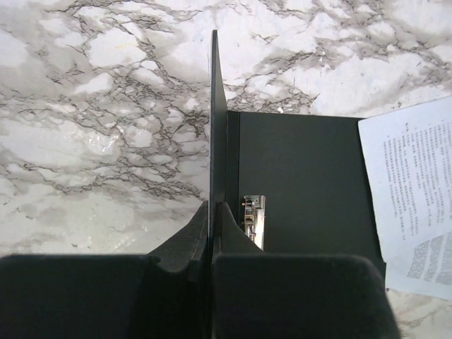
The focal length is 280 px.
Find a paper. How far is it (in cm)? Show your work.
Location: (405, 143)
Endpoints: (405, 109), (405, 290)
Size in the image = 290 - 109 = 181 px
Real size ≈ 27.8 cm
Distance = focal length · real size / size in the image = 280 · 27.8 / 181 = 43.0 cm
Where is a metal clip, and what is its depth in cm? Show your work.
Location: (255, 203)
Endpoints: (243, 222), (263, 222)
Size in the image = 263 - 243 = 20 px
Real size ≈ 2.6 cm
Distance = focal length · real size / size in the image = 280 · 2.6 / 20 = 36.4 cm
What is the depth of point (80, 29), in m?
0.286
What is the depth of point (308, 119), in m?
0.358
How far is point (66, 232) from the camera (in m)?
0.301
